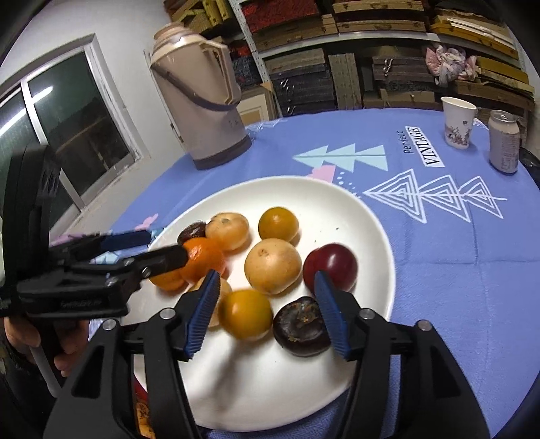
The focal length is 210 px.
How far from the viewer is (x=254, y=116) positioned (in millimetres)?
1254

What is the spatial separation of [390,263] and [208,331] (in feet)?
0.50

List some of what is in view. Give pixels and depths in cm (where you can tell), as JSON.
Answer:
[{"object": "yellow-orange fruit", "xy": [245, 314], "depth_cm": 11.9}, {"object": "can", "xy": [505, 142]}, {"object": "white plate", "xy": [270, 388], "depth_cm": 10.6}, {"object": "tall beige thermos", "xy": [199, 105], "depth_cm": 35.7}, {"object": "paper cup", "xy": [457, 122]}]

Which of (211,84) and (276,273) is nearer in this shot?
(276,273)

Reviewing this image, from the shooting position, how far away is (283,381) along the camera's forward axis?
10.9cm

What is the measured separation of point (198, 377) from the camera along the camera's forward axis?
0.12 meters

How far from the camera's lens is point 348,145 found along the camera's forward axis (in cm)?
33.6

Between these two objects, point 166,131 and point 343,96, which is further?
point 166,131

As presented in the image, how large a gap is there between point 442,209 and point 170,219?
40.3cm

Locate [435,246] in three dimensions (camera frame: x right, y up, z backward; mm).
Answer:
(159, -23, -147)

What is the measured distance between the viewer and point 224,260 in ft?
0.63

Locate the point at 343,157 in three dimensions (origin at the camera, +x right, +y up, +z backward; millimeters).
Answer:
(125, 105, -309)

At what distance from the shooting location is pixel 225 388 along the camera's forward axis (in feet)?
0.38

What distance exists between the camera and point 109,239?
164mm

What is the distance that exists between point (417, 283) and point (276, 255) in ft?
0.40

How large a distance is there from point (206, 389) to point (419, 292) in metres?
0.18

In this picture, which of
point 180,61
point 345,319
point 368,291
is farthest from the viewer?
point 180,61

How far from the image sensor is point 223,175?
39.7 centimetres
